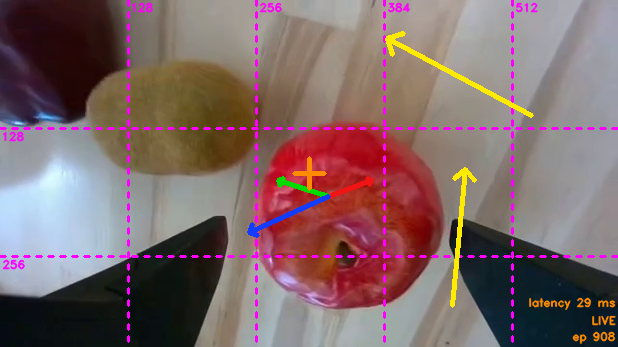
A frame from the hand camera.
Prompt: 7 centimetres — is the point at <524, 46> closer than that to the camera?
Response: No

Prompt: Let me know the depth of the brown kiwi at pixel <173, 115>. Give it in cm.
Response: About 12.6 centimetres

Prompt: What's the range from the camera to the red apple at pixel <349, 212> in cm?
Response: About 10.6 centimetres

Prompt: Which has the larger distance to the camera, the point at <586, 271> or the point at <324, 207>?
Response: The point at <324, 207>

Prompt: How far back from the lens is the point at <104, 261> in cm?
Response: About 22.8 centimetres

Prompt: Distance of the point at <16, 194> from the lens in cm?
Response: About 22.2 centimetres

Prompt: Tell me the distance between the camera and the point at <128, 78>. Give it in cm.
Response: About 12.7 centimetres

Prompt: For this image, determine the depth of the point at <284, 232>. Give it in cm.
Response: About 11.4 centimetres

